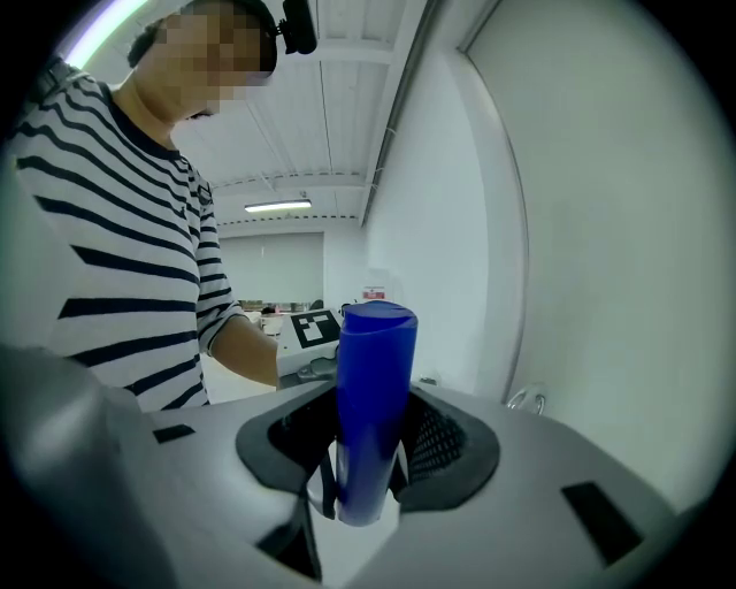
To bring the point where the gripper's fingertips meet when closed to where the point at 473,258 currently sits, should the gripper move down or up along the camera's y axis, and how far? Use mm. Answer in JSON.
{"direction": "up", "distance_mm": 173}

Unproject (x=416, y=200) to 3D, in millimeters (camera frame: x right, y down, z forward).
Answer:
(318, -593, 1003)

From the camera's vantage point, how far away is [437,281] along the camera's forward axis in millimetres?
774

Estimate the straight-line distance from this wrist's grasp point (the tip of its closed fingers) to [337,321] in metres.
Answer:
0.095

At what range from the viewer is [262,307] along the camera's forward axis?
4.277 meters

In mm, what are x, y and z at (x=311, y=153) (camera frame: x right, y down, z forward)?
(-752, -1896, 1904)

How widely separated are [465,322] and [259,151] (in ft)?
9.386

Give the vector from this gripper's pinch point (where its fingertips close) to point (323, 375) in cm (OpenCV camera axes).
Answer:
(-3.4, 2.5, 4.7)

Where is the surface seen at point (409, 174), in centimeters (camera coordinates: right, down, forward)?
(31.2, -86.6, 108.9)

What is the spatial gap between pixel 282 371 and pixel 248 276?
5101mm

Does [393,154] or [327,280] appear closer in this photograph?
[393,154]

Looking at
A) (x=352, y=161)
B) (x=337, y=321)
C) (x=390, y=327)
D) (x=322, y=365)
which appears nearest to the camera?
(x=390, y=327)

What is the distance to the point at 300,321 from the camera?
0.188m

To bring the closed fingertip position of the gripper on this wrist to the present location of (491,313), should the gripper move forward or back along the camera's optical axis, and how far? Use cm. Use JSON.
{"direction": "forward", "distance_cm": 35.7}

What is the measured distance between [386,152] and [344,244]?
8.693ft

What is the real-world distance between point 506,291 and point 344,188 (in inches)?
113.14

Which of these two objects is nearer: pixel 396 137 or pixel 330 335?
pixel 330 335

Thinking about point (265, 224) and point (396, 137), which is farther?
point (265, 224)

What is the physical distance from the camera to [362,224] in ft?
13.892

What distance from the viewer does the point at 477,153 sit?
42.8cm

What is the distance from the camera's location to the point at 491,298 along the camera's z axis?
1.509 ft

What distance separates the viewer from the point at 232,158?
1.658m

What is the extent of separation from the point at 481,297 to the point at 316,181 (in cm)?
293.9

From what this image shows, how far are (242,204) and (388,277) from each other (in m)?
3.580

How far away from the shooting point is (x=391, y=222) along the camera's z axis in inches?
65.23

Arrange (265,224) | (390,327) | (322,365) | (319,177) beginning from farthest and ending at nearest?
(265,224) → (319,177) → (322,365) → (390,327)

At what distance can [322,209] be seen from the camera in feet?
12.530
